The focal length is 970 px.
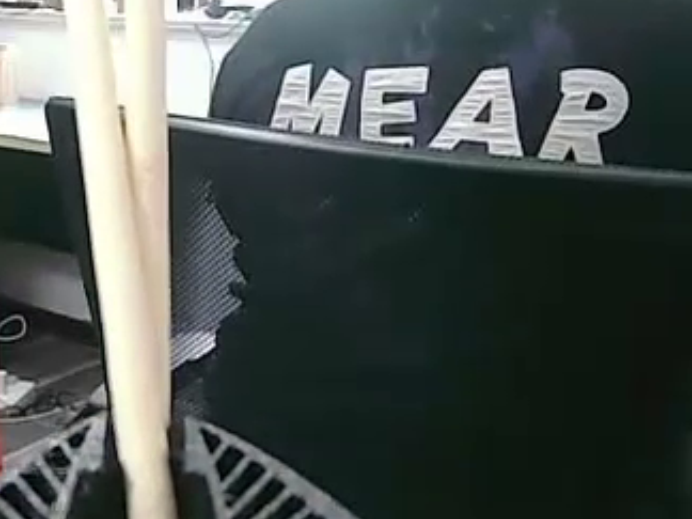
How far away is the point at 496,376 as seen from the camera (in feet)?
2.072

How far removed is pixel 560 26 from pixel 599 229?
0.170 m

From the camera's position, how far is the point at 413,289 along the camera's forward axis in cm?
62.5

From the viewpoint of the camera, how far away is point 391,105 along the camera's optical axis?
0.707 meters

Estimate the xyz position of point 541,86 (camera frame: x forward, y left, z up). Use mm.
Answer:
(666, -126, 114)

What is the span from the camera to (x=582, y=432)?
24.79 inches

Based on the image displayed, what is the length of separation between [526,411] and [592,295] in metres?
0.091

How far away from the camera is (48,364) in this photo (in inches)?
83.97

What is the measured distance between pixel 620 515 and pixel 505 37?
32.2 cm

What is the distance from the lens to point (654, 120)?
652 millimetres

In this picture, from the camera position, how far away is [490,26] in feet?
2.251

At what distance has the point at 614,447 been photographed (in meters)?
0.627

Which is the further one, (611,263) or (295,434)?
(295,434)

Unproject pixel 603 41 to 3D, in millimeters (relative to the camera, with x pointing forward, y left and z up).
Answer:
(661, -164, 141)

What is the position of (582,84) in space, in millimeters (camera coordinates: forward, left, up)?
(659, -150, 113)

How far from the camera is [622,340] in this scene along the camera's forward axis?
0.598 metres

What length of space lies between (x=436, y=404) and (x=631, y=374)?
121 millimetres

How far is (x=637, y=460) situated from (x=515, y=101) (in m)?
0.242

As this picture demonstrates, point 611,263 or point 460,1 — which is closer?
point 611,263

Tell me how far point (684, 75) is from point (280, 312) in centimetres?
29.9
